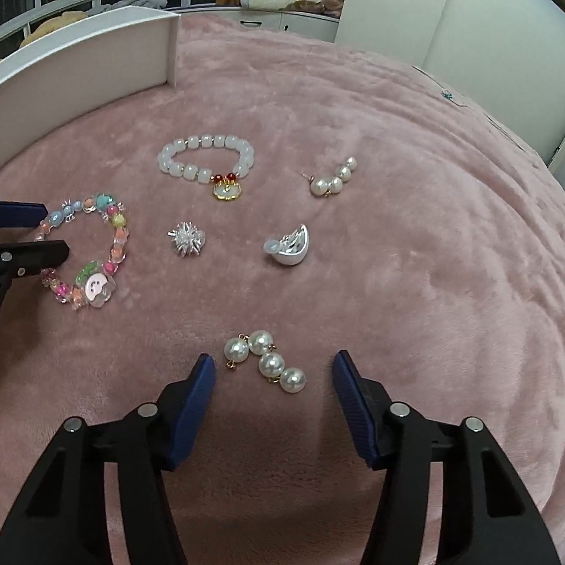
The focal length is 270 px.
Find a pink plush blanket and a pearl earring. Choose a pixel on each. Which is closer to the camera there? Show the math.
Pink plush blanket: at (452, 269), depth ≈ 14.8 cm
Pearl earring: at (261, 344), depth ≈ 12.0 cm
Compare the depths: 12.0 < 14.8
Answer: pearl earring
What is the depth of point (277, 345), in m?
0.122
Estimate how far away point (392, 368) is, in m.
0.118
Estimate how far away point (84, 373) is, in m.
0.104
